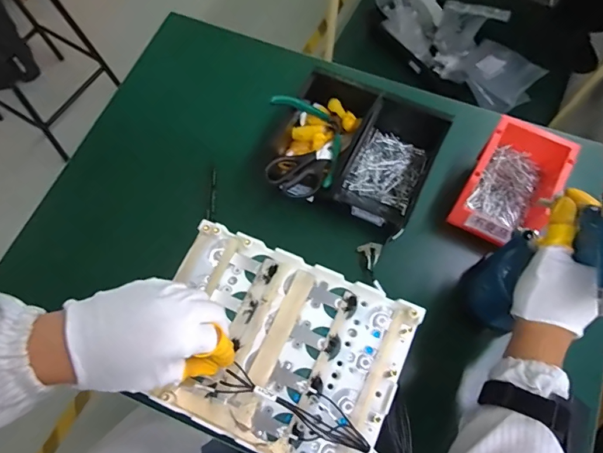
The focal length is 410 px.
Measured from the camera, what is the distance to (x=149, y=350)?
287 mm

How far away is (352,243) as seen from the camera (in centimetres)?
58.3

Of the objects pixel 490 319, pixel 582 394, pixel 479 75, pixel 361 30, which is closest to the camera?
pixel 490 319

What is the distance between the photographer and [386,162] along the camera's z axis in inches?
25.20

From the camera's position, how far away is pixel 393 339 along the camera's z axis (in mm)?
378

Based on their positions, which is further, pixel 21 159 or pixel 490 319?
pixel 21 159

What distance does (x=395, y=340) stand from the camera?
1.238 feet

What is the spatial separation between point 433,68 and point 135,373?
1626mm

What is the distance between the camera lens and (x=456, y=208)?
0.57m

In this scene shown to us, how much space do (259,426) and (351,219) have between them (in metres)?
0.32

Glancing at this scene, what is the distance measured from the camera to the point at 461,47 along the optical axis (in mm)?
1612

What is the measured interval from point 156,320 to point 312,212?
0.34 m

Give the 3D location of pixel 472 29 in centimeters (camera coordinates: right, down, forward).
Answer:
(60.2, -67.8, 156.2)

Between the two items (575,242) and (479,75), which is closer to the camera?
(575,242)

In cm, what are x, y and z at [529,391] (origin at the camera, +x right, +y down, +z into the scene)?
(19.5, 14.4, 34.3)

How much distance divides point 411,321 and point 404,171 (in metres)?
0.31

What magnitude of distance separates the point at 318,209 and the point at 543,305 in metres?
0.31

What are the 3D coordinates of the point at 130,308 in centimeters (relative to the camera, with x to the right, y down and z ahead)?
(-13.2, 6.5, 30.4)

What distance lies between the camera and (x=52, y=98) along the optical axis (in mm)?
1925

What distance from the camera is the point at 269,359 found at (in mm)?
364

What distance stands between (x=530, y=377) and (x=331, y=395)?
17.3 centimetres

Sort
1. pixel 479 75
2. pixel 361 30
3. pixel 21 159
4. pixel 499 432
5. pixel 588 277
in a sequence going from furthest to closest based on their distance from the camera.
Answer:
pixel 21 159, pixel 361 30, pixel 479 75, pixel 588 277, pixel 499 432

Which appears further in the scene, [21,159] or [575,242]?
[21,159]
